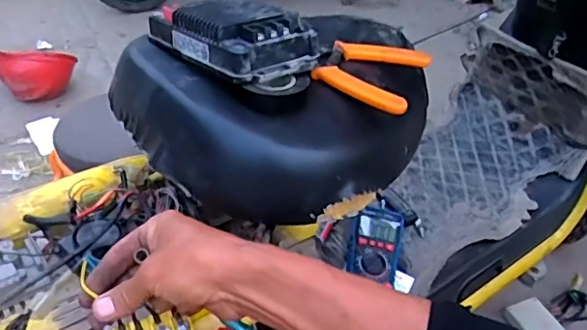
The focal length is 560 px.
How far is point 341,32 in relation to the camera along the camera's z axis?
553mm

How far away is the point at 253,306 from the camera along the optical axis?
0.389 meters

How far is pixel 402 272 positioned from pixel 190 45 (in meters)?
0.436

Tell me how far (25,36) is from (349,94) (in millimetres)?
1729

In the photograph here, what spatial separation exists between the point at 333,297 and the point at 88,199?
0.319 metres

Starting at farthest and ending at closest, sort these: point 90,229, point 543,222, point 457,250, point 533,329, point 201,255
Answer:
point 533,329, point 543,222, point 457,250, point 90,229, point 201,255

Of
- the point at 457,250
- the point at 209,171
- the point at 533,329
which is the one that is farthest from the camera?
the point at 533,329

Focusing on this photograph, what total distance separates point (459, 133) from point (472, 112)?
4.8 cm

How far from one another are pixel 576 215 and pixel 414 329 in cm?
75.0

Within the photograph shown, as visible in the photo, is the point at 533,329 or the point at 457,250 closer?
the point at 457,250

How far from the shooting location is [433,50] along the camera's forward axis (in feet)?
6.680

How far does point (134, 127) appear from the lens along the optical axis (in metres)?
0.494

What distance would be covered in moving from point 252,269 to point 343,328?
71mm

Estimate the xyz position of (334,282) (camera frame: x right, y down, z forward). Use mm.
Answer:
(27, 77, 368)

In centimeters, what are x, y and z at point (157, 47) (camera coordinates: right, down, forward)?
(-12.8, -11.0, 51.6)

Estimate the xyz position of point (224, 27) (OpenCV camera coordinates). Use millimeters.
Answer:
(-55, -111, 445)

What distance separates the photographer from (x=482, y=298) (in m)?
0.894

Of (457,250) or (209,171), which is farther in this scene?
(457,250)

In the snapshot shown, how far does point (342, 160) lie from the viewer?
0.448 metres

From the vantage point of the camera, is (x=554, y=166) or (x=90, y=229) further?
(x=554, y=166)

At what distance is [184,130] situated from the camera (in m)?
0.436

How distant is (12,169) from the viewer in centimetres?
139.5

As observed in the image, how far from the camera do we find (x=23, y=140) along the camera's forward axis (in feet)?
4.856
